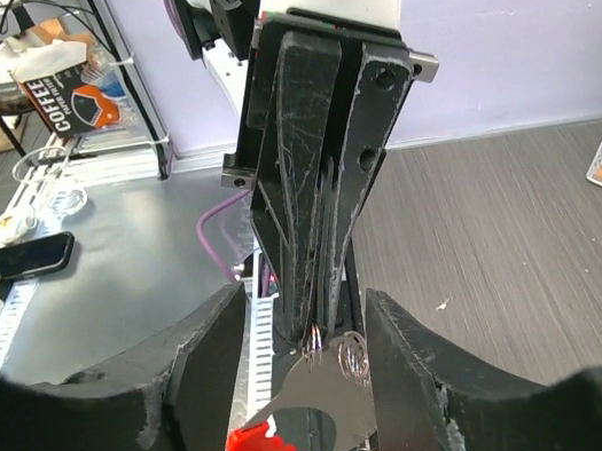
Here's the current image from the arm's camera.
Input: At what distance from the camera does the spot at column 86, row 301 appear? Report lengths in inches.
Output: 25.0 inches or so.
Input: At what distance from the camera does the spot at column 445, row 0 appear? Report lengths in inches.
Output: 26.1 inches or so.
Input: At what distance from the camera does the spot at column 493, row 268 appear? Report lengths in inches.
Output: 22.4 inches or so.
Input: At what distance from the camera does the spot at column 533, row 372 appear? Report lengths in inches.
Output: 18.5 inches or so.
